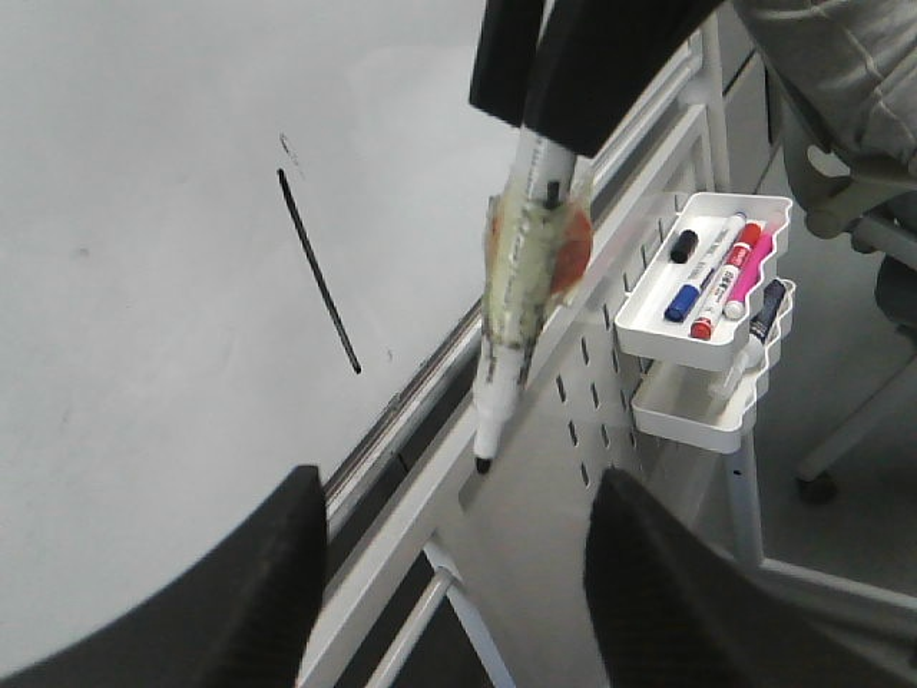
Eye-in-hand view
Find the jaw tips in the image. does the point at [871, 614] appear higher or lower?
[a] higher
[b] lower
b

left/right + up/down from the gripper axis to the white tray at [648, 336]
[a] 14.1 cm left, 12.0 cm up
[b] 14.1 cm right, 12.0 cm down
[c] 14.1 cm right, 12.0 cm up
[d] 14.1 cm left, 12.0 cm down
b

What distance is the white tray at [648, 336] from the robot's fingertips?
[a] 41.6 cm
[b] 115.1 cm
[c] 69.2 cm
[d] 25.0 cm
a

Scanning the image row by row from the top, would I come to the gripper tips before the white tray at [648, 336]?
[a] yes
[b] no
b

